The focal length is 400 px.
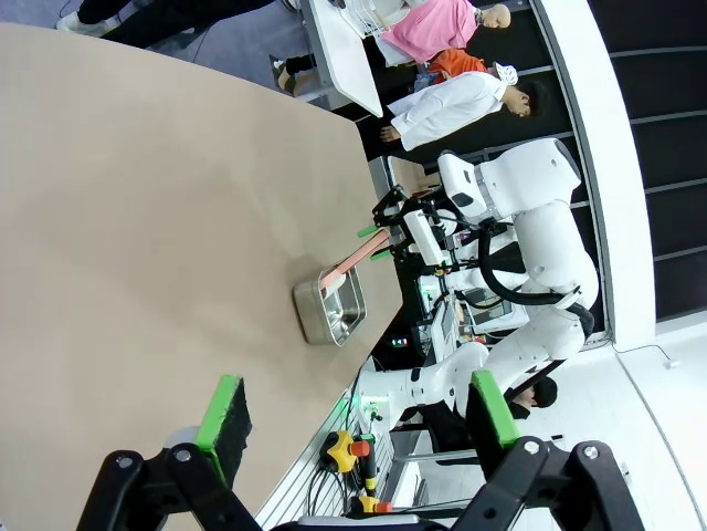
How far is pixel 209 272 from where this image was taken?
1.527 feet

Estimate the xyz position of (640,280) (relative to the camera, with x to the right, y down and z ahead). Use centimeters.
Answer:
(331.7, 9.9, 380.0)

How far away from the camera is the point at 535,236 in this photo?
541 millimetres

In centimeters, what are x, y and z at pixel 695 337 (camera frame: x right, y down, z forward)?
(399.7, 76.8, 340.2)

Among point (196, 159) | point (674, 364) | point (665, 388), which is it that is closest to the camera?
point (196, 159)

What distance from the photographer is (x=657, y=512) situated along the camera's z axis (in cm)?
173.3

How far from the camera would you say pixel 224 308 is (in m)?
0.480

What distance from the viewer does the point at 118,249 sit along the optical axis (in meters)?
0.343

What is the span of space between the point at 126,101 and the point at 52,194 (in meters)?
0.153

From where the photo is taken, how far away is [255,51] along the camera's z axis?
2560 mm

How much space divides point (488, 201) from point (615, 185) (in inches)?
167.58

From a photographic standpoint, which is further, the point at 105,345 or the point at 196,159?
the point at 196,159

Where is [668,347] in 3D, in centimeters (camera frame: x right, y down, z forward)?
(361.7, 86.7, 351.8)

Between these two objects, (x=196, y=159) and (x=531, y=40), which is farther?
(x=531, y=40)

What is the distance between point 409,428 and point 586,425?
1.693m

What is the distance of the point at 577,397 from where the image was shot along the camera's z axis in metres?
3.418

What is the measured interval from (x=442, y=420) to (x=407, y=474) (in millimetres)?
1213

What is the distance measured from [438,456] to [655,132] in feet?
14.169

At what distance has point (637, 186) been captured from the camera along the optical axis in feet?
11.787

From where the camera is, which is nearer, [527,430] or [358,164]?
[358,164]

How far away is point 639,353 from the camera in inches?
146.10

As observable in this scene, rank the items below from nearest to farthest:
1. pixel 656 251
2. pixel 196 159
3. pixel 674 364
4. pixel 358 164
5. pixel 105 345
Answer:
pixel 105 345 < pixel 196 159 < pixel 358 164 < pixel 674 364 < pixel 656 251

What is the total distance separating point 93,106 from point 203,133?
18.5 cm
